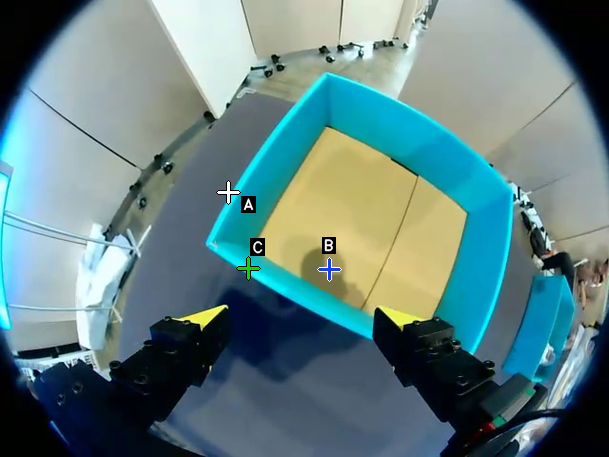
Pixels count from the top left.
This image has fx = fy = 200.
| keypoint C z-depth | 19 centimetres |
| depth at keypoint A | 36 centimetres |
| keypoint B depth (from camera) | 32 centimetres |
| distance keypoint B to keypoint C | 17 centimetres |
